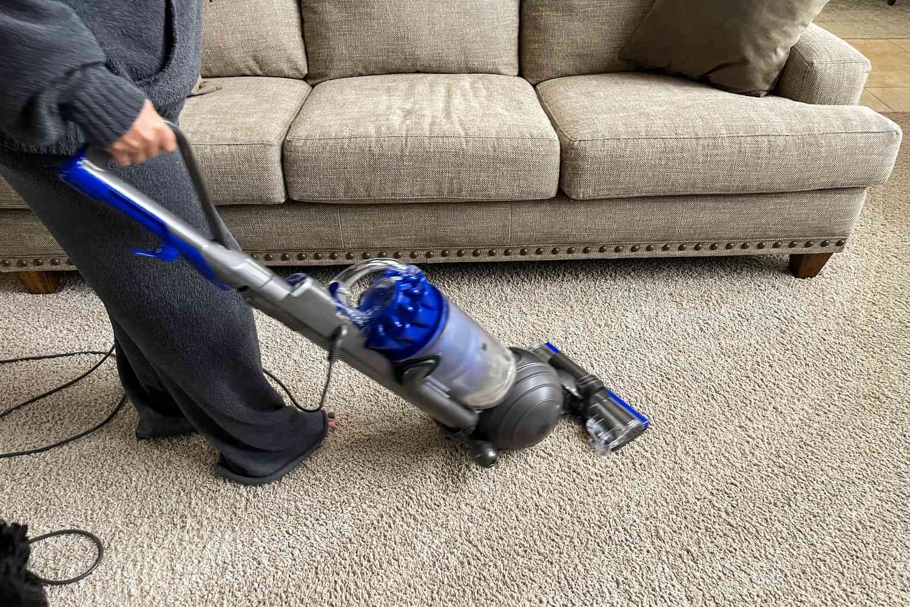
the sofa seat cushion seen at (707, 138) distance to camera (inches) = 75.7
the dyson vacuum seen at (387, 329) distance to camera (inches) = 50.6
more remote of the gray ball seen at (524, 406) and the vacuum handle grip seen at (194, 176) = gray ball
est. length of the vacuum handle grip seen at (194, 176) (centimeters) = 24.0
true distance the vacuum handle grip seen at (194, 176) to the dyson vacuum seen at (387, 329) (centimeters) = 36.0
